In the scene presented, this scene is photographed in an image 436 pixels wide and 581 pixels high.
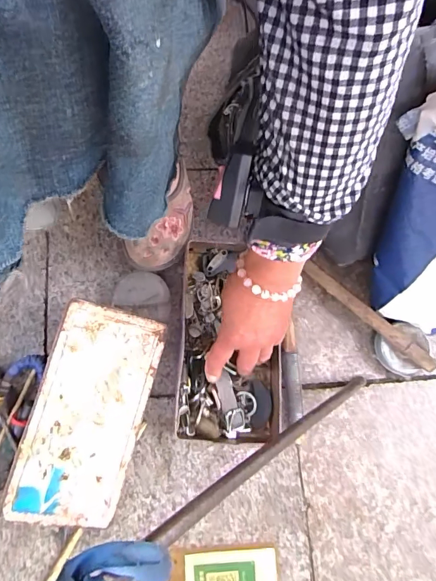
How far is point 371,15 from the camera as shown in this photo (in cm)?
18.2

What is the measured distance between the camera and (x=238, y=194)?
0.317m

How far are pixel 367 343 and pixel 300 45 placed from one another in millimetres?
386

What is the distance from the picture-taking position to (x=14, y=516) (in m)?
0.389

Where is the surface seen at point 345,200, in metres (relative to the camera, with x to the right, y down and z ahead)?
(0.089, -0.065, 0.284)

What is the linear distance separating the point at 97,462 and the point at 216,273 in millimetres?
250

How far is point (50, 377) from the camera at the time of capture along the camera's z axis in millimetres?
402

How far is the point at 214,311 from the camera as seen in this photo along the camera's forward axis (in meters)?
0.485

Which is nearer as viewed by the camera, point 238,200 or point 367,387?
point 238,200

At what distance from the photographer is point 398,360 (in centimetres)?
48.5

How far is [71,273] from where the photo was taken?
0.483m

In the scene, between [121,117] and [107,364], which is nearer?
[121,117]

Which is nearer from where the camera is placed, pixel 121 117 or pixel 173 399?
pixel 121 117

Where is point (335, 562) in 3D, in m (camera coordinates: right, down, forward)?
(0.123, 0.291, 0.462)

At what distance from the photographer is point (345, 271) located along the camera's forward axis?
0.530 metres

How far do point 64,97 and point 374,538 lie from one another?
52.8 centimetres

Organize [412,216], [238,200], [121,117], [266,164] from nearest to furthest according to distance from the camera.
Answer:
[121,117]
[266,164]
[238,200]
[412,216]

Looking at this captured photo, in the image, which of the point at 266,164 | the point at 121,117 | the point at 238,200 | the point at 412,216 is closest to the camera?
the point at 121,117

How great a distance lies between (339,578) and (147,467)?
23.5cm

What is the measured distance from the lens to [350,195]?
0.282 m

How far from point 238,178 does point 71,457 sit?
0.332 m

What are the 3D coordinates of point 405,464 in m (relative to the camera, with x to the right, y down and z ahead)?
(0.213, 0.197, 0.490)

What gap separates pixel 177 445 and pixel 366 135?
0.377 metres
